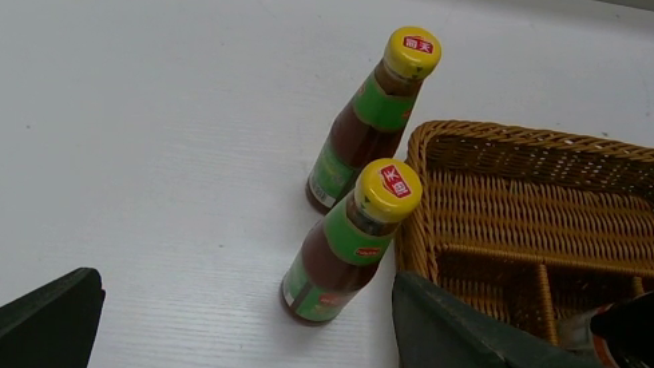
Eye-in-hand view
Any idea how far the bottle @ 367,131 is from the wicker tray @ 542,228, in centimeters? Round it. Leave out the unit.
24
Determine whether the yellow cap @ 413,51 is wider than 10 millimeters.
Yes
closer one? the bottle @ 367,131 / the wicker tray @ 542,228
bottle
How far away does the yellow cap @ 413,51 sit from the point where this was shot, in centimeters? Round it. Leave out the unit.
31
